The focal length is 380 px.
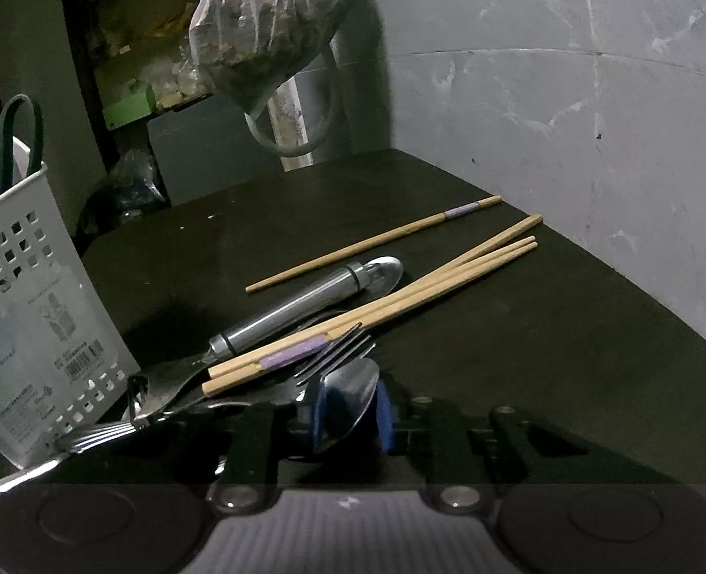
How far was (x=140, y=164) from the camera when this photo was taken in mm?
1538

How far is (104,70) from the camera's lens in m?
1.37

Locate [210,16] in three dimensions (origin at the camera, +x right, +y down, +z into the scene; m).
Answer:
(-0.171, -0.329, 0.346)

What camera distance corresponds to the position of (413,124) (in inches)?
17.97

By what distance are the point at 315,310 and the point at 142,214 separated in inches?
63.64

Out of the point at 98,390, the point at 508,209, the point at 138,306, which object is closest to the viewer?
the point at 98,390

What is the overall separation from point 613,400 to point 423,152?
0.39 meters

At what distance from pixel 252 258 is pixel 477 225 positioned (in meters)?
0.19

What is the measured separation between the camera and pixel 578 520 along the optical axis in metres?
0.04

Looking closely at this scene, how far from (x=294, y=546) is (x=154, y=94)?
2.07 m

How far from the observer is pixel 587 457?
2.45 inches

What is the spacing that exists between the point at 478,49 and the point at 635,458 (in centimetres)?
32.4

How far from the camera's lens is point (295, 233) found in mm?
339

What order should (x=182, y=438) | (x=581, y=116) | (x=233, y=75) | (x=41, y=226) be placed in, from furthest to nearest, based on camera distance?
(x=233, y=75)
(x=581, y=116)
(x=41, y=226)
(x=182, y=438)

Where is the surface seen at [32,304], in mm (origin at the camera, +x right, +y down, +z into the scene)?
(-159, 7, 138)

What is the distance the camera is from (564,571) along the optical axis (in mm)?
33

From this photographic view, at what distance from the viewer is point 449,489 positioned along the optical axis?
5.5cm

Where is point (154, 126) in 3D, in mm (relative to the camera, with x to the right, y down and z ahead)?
(-577, -469, 920)

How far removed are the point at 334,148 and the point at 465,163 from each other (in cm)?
40.0

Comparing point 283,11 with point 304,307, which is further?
point 283,11

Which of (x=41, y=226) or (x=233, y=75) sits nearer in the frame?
(x=41, y=226)

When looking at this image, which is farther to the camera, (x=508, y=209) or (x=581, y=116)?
(x=508, y=209)

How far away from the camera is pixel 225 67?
15.52 inches
